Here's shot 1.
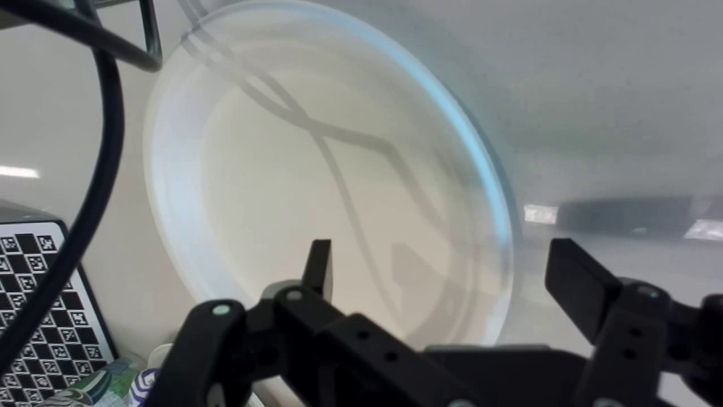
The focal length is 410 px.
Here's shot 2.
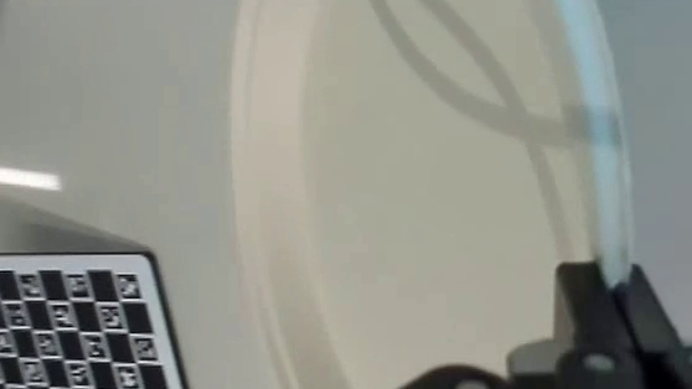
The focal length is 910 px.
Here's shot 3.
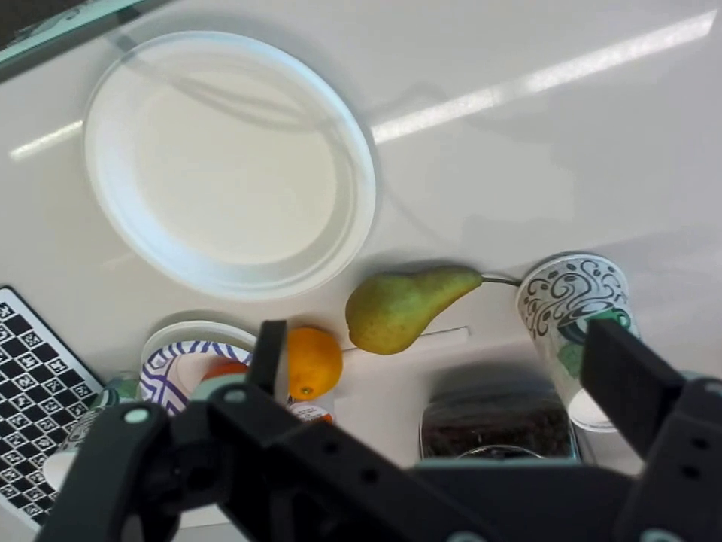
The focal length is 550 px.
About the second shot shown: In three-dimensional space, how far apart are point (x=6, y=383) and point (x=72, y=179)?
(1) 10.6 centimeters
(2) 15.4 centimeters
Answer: 2
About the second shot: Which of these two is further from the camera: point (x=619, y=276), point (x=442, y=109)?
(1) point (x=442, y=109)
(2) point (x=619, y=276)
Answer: 1
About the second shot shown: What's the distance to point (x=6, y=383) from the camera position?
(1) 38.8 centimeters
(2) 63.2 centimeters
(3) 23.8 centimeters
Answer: 2
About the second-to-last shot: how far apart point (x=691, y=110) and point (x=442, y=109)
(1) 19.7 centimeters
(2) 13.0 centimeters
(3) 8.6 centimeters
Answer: 3
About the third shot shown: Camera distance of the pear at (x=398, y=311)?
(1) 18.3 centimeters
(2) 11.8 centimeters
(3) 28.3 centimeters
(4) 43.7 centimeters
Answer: 4
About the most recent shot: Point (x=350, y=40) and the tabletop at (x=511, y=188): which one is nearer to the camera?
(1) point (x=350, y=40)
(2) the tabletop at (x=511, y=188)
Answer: 1
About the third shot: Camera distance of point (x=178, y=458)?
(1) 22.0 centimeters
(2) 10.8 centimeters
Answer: 2
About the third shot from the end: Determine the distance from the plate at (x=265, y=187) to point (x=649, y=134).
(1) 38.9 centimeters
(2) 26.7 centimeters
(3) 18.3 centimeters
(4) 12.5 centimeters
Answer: 3
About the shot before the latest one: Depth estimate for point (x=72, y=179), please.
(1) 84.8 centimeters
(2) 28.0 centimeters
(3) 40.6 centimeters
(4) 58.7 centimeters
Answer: 4
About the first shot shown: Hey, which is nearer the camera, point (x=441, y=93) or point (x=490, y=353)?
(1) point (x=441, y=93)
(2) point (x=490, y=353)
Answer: 2
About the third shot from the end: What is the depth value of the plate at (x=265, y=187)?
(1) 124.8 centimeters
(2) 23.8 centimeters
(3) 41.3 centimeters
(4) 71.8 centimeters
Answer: 2
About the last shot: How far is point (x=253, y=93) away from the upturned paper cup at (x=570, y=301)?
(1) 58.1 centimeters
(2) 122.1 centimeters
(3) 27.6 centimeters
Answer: 3
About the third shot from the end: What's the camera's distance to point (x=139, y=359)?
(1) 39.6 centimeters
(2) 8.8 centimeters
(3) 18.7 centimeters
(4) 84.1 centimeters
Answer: 1
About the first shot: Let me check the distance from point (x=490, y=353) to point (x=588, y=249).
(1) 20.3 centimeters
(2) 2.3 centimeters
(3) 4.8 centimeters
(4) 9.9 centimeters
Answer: 4
